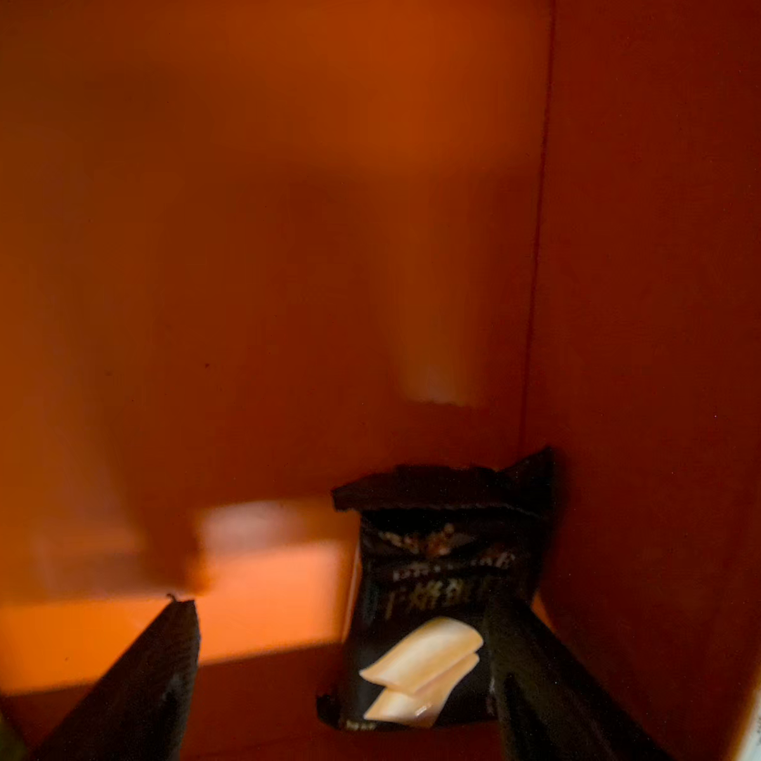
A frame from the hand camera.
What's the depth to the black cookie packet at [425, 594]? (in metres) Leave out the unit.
0.090
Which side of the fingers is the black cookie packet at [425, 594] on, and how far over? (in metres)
right by 0.017
